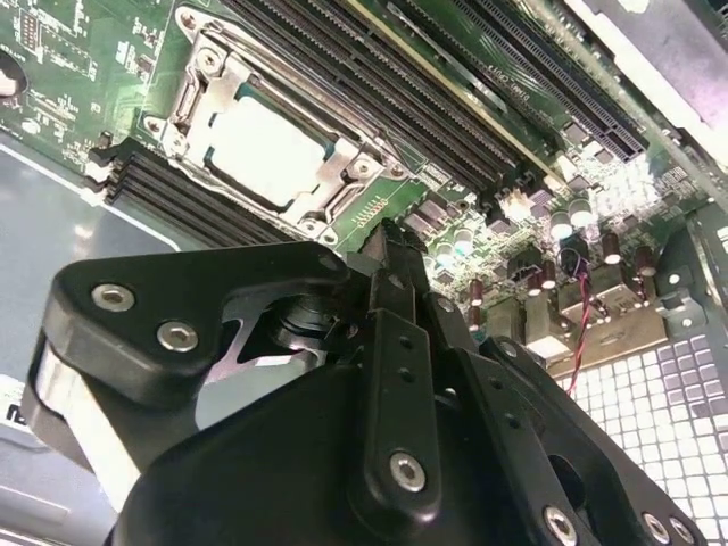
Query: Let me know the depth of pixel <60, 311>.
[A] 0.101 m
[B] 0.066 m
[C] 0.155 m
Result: [B] 0.066 m
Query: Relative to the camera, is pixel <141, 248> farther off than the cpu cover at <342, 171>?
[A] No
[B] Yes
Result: [B] Yes
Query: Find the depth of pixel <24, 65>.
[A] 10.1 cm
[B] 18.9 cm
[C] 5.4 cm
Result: [B] 18.9 cm
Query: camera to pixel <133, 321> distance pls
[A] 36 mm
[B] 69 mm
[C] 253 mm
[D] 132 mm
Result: [B] 69 mm
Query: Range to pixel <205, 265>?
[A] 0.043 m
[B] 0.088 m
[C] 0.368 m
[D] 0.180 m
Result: [B] 0.088 m
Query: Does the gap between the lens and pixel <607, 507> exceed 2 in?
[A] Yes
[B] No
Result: [A] Yes
